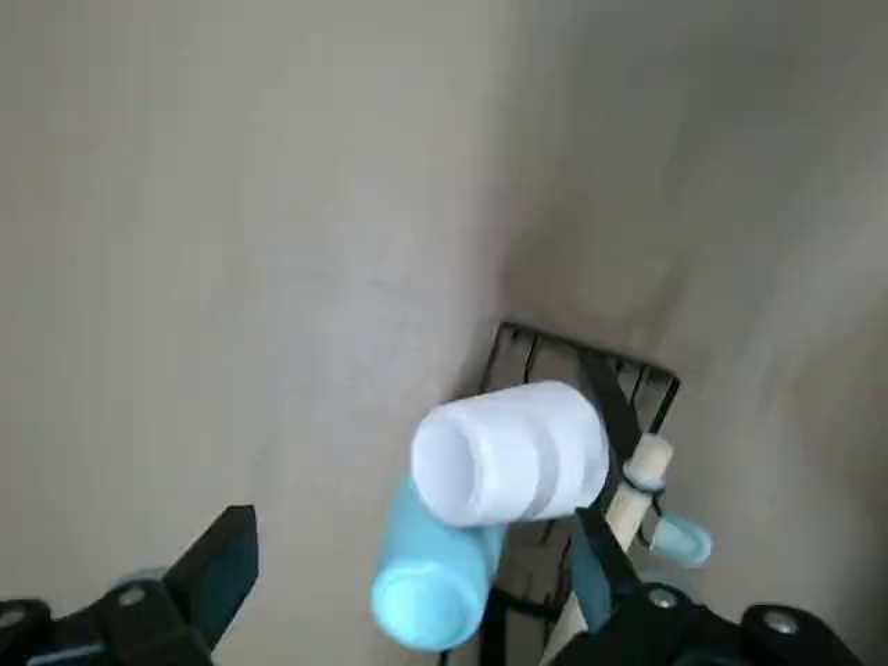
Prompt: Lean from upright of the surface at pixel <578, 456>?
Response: 48 deg.

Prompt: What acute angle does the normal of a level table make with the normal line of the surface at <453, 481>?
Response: 23 deg.

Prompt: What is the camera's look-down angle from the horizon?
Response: 74 deg.

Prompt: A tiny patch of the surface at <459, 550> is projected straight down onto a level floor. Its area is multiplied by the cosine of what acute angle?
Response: 73 deg.

